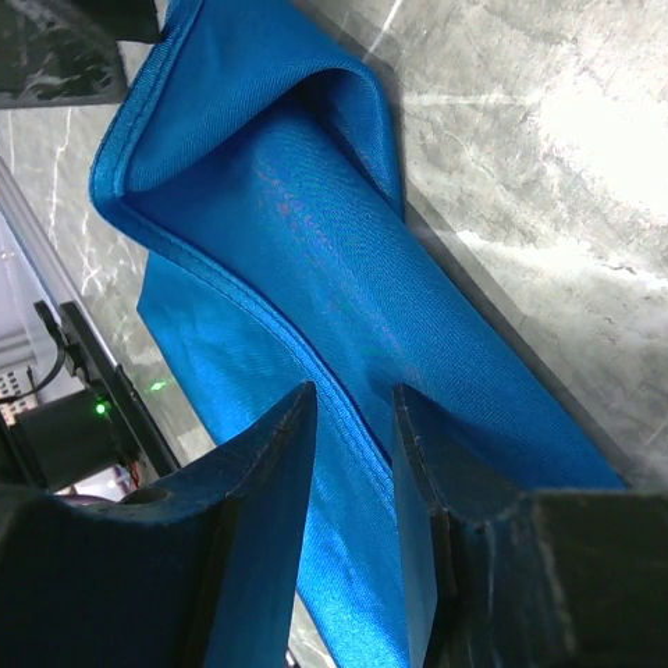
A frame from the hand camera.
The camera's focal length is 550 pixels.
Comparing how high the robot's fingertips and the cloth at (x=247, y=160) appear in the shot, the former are lower.
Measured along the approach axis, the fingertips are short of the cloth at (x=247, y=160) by 45 millimetres.
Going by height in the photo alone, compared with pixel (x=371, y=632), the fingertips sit higher.
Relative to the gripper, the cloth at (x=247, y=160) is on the left.
